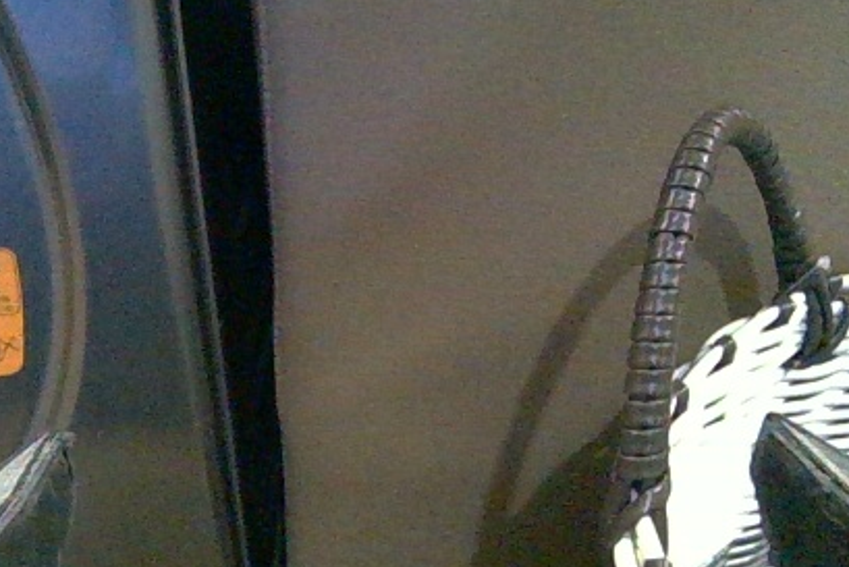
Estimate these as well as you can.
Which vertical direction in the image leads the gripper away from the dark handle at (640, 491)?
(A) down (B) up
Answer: B
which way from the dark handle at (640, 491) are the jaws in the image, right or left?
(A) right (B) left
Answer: B
